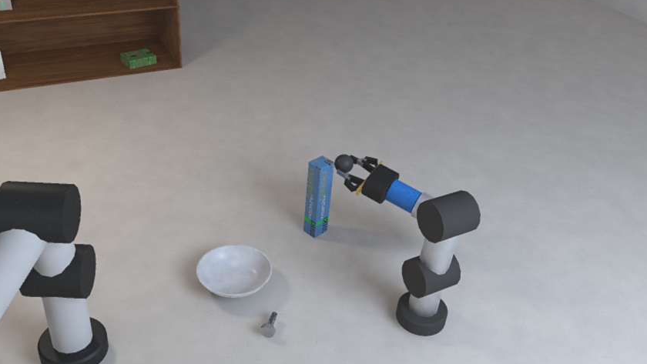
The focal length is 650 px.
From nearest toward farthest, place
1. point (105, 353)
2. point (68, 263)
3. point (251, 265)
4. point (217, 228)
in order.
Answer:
point (68, 263) → point (105, 353) → point (251, 265) → point (217, 228)

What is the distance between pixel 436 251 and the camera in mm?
1168

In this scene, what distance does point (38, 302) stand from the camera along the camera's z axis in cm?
126.8

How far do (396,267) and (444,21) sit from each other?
1615 millimetres

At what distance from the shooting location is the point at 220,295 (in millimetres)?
1279

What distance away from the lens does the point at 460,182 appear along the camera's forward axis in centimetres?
173.8

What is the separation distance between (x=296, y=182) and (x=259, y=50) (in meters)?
0.838

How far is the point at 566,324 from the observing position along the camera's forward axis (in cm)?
132.9

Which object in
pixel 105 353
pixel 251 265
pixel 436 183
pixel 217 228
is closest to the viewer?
pixel 105 353

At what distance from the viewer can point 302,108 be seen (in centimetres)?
201.1

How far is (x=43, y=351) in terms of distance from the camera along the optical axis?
3.702 ft

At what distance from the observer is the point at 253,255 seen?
1390mm

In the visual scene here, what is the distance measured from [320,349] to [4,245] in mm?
585

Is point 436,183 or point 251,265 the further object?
point 436,183

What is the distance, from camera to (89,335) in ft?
3.760

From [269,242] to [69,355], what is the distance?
49.5 cm

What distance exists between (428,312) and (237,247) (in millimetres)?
427

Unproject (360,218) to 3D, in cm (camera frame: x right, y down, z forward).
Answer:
(9.0, 8.9, 156.9)

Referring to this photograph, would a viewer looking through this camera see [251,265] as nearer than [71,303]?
No

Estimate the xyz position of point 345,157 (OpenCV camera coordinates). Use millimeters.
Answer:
(48, -54, 1429)

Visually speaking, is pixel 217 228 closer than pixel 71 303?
No

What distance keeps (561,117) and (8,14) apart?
67.71 inches

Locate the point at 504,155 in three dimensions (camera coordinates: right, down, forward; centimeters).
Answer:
(52.5, -7.8, 187.4)
